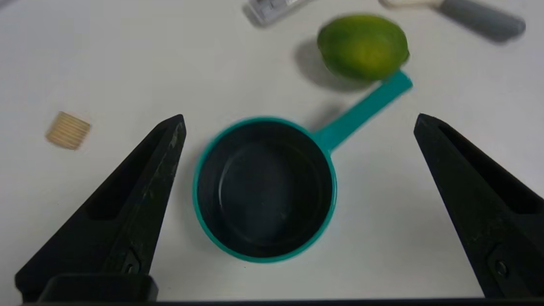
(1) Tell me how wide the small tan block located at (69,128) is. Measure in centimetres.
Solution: ~3.6cm.
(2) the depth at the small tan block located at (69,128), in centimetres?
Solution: ~32.3cm.
